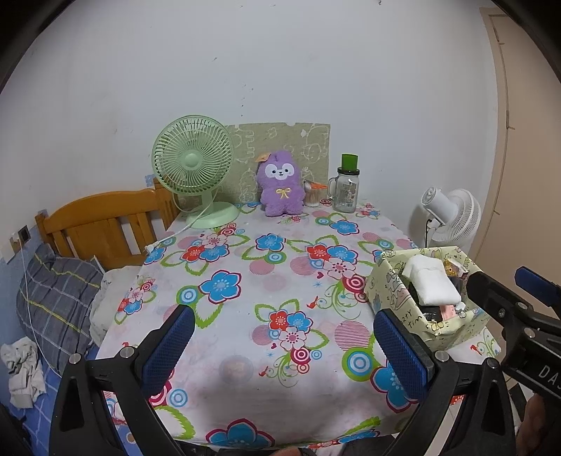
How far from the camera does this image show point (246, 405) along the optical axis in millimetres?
210

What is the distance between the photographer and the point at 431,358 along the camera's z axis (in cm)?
6.2

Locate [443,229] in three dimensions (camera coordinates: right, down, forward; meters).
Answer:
(0.670, -0.065, 0.723)

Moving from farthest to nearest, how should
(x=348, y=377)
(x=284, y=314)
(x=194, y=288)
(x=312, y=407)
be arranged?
(x=194, y=288) > (x=284, y=314) > (x=348, y=377) > (x=312, y=407)

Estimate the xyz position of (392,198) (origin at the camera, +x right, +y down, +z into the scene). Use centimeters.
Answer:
(47.5, -20.3, 83.3)

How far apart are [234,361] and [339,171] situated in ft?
1.943

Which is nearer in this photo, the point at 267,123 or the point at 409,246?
the point at 409,246

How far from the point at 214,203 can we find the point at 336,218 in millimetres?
412

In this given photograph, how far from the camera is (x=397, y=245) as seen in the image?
1.678ft

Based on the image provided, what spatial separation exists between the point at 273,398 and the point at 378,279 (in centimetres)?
22.9

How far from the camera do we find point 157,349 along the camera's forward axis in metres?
0.069

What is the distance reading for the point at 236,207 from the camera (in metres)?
0.696

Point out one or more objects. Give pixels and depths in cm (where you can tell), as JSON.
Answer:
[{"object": "toothpick holder", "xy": [312, 193], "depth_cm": 70.1}, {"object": "green desk fan", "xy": [193, 168], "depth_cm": 47.4}, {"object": "glass jar", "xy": [345, 189]}, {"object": "purple plush toy", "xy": [281, 182], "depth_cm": 63.8}, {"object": "green patterned board", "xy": [281, 140], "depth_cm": 67.8}]

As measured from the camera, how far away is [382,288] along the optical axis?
297 mm

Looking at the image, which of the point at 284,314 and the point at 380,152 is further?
the point at 380,152

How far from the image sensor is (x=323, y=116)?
0.645 meters

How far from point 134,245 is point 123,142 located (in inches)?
17.21

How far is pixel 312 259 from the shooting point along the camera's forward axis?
470mm
